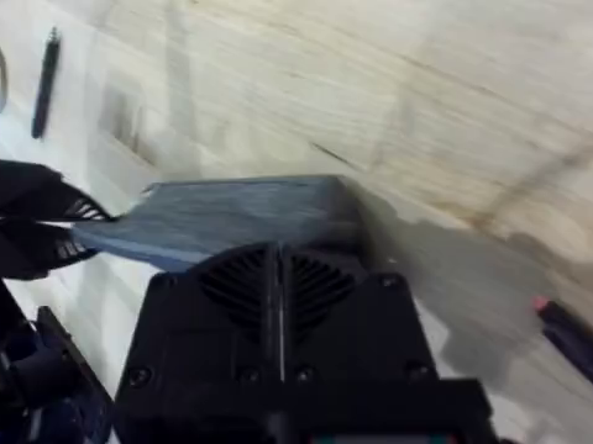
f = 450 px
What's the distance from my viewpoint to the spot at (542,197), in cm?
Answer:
21.0
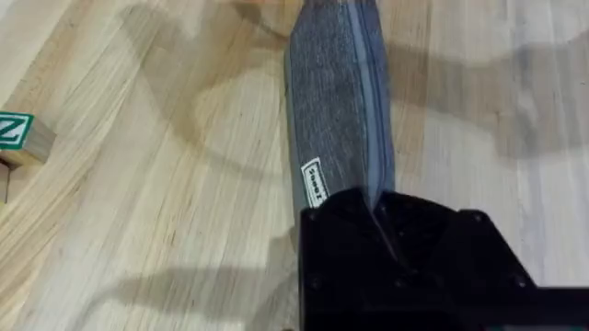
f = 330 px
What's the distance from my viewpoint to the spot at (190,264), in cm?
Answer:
25.2
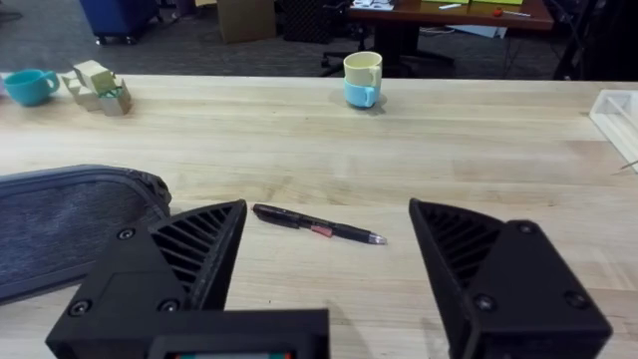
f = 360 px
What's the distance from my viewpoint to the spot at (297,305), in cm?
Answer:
31.3
